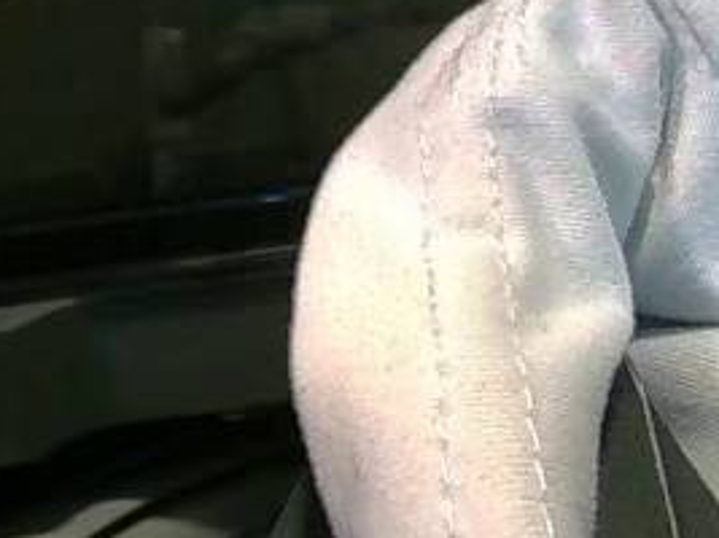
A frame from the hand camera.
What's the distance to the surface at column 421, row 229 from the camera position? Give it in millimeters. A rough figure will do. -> 79 mm.
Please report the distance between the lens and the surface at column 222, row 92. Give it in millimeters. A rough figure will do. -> It's 499 mm away.
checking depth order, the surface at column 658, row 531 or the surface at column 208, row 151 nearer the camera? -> The surface at column 658, row 531 is nearer.
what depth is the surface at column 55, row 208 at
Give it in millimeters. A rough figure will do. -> I'd estimate 503 mm.
